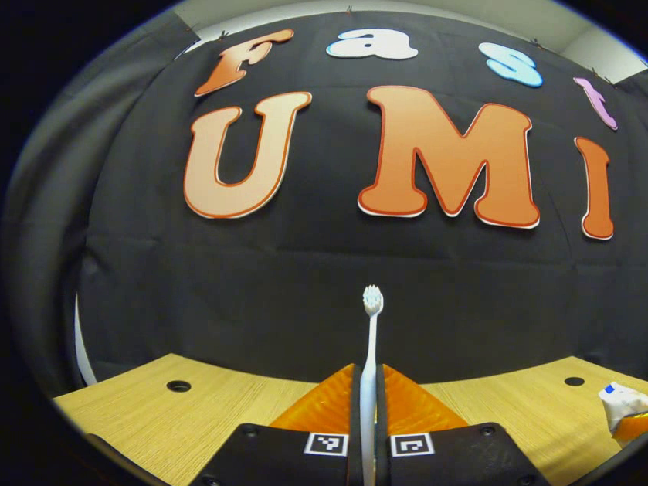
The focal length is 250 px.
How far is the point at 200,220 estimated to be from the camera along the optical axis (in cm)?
52.1

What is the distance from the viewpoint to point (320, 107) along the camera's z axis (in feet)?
1.55

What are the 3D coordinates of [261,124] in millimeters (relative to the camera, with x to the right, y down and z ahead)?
(-155, -306, 497)

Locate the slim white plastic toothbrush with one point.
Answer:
[371,336]

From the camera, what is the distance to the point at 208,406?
0.34 m

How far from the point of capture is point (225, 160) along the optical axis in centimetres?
50.6

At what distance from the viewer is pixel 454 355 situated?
1.353 ft

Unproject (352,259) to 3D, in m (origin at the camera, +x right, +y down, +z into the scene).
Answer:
(0.052, 0.034, 0.452)

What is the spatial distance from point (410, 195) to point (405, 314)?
0.26 m

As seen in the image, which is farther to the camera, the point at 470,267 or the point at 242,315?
the point at 242,315

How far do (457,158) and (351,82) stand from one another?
32.3cm

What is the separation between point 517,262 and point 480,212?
0.14 m

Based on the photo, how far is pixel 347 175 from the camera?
45.3 cm

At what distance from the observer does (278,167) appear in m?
0.48

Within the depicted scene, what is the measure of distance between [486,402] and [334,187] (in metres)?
0.58

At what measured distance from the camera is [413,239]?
43.1cm

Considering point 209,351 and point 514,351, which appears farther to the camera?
point 209,351
